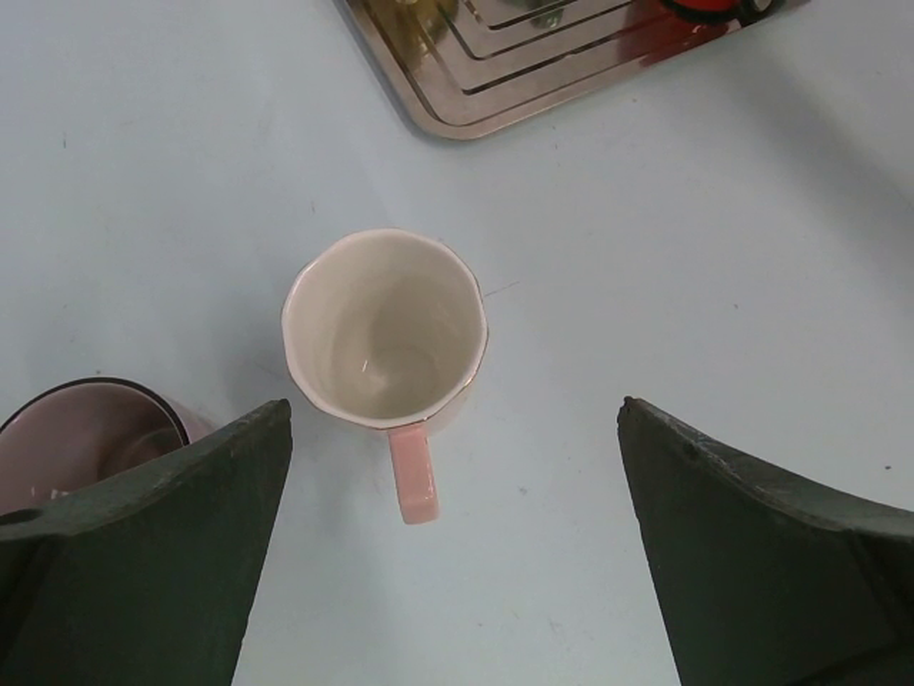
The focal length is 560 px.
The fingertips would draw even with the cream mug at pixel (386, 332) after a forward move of 12.3 cm.
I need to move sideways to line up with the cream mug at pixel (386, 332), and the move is 4.0 cm to the left.
